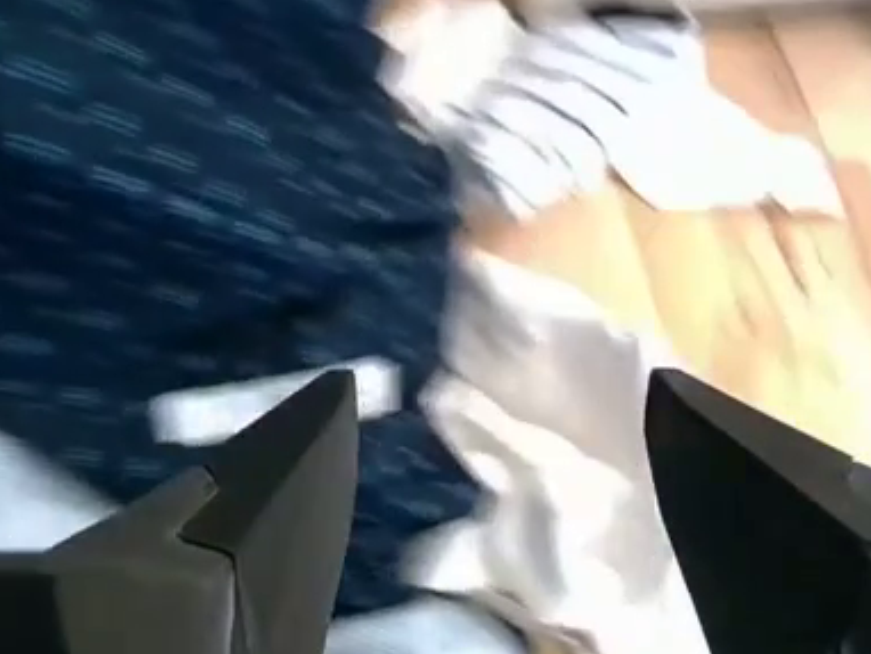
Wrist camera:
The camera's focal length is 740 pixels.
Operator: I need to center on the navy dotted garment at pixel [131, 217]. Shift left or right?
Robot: left
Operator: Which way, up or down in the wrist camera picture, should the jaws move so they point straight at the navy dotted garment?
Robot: up
